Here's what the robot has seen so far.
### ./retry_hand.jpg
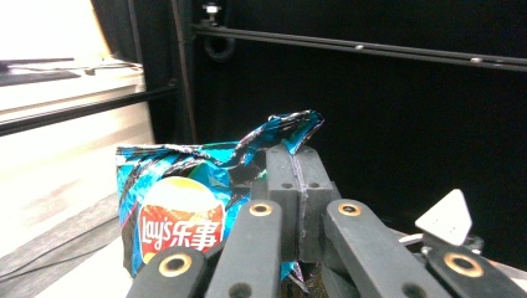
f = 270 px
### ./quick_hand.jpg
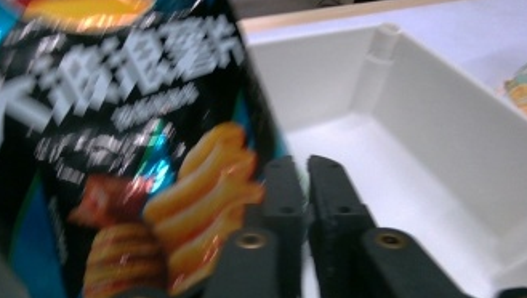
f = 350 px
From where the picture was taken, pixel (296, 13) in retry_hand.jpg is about 1.26 m away.
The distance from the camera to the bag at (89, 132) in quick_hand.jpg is 0.13 m.
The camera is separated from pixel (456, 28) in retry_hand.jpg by 1.03 m.
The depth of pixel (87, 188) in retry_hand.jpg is 1.60 m.
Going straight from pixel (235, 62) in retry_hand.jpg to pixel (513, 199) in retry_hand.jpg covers 1.43 m.
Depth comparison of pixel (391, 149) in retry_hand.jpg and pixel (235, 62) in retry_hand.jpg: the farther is pixel (235, 62) in retry_hand.jpg.
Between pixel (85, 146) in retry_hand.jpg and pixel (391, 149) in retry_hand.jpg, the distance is 1.63 m.
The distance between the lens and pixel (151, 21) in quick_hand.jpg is 0.14 m.
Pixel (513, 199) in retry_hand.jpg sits 1.13 m from the camera.
